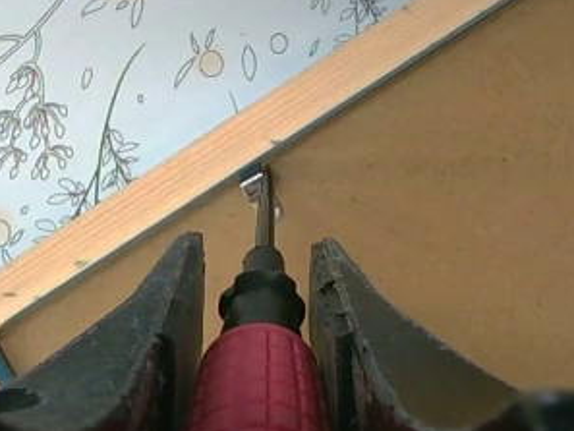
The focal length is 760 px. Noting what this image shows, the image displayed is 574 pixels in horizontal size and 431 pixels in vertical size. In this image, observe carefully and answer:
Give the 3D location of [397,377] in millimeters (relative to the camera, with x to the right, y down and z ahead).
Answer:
(12, 17, 83)

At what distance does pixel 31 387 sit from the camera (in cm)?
8.0

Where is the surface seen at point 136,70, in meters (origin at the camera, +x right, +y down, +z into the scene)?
(-0.049, -0.047, 0.244)

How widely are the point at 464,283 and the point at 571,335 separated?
0.109 ft

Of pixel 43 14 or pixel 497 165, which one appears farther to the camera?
pixel 43 14

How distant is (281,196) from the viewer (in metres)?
0.23

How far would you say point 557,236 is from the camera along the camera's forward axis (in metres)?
0.22

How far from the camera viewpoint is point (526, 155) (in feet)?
0.73

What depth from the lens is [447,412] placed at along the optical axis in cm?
7.1

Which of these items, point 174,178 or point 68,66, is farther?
point 68,66

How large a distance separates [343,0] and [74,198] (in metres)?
0.11

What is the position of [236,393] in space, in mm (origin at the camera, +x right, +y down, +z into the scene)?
(-7, 24, 105)

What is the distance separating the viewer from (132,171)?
0.24 m

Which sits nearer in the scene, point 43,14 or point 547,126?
point 547,126

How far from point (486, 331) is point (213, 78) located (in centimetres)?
11.4

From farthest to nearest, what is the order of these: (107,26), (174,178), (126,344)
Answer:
1. (107,26)
2. (174,178)
3. (126,344)

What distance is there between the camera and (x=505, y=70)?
0.22 meters

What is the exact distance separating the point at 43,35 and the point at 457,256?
0.15 meters

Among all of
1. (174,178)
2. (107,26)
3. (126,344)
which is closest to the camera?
(126,344)

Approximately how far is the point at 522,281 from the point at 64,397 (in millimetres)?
173

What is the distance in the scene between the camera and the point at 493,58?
0.737ft

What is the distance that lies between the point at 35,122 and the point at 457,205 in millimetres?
138

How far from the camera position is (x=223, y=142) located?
21.9 cm
